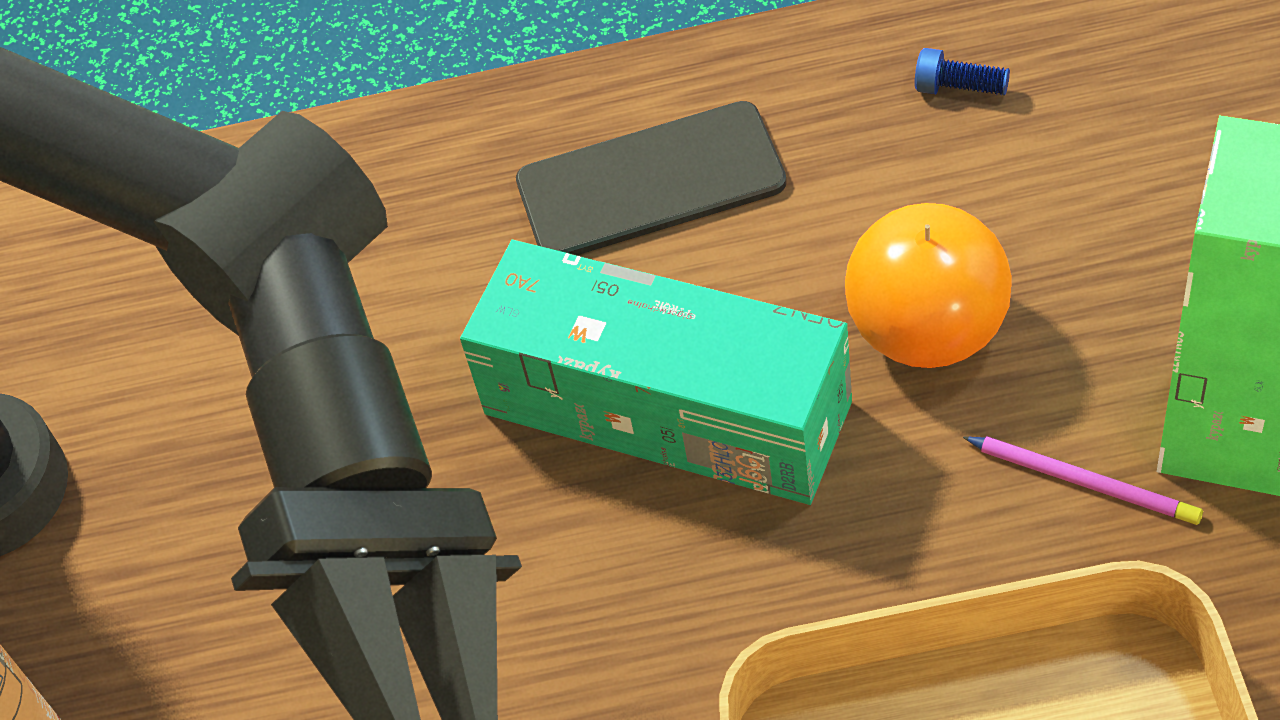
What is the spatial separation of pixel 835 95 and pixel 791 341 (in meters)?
0.231

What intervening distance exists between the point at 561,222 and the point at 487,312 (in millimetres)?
124

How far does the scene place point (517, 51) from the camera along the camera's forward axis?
2383 millimetres

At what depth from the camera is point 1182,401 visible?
974 mm

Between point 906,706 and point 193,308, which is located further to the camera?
point 193,308

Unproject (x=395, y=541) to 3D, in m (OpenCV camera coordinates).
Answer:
(-0.092, 0.069, 0.795)

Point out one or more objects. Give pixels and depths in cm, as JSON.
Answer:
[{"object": "phone", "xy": [651, 179], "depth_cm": 116.2}, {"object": "box", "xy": [661, 369], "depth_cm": 101.3}]

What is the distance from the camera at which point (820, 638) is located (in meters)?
0.958

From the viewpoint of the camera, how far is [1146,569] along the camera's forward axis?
0.948 m

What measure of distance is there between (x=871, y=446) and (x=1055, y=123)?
0.232m

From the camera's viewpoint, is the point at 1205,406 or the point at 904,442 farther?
the point at 904,442

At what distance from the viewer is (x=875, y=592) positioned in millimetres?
1010

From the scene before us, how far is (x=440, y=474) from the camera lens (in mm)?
1078

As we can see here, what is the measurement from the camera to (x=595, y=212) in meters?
1.153

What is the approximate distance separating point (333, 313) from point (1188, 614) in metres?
0.415

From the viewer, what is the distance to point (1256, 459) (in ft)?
3.261

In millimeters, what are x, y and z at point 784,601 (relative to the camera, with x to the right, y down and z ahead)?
(70, 116, 1013)

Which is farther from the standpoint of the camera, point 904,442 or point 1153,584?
point 904,442
